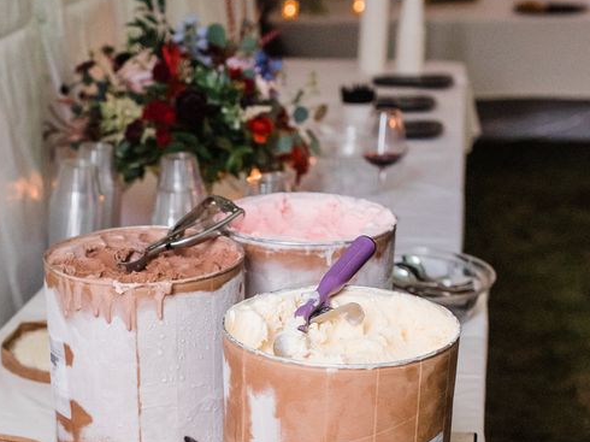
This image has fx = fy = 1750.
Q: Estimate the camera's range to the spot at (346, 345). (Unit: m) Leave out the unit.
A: 1.52
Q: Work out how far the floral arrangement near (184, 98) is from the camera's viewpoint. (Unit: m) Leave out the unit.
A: 2.37
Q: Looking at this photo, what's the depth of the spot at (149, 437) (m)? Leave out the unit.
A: 1.71
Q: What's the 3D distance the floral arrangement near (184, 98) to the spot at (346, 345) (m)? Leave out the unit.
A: 0.95
